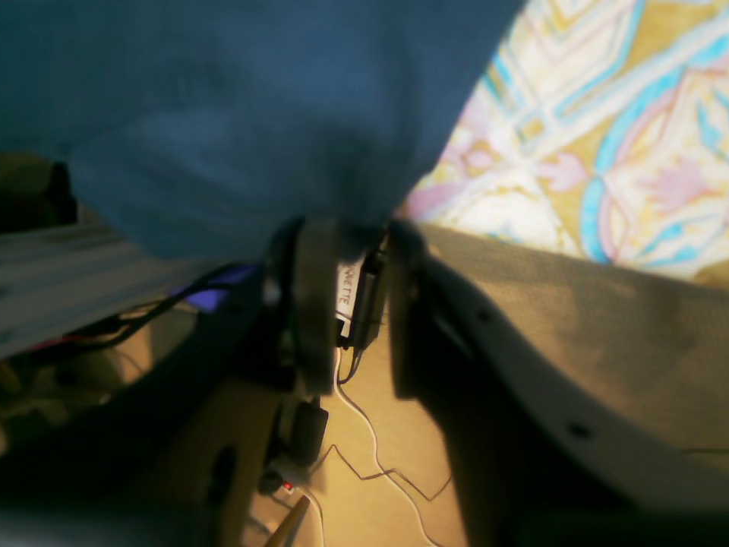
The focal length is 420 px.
Measured from the camera, the table at (665, 152) is 12 centimetres away.
Measured from the camera, the pale beam at (40, 279) is 27 centimetres away.
Measured from the camera, pixel (116, 252) is 32 centimetres away.
Measured from the camera, pixel (368, 461) is 113 centimetres away.
Measured from the camera, pixel (652, 83) is 12 centimetres away.
Measured from the camera, pixel (328, 510) is 122 centimetres away.
From where the picture was taken, pixel (21, 311) is about 26 centimetres away.
From the viewpoint of this photo, pixel (550, 109) is 13 centimetres away.
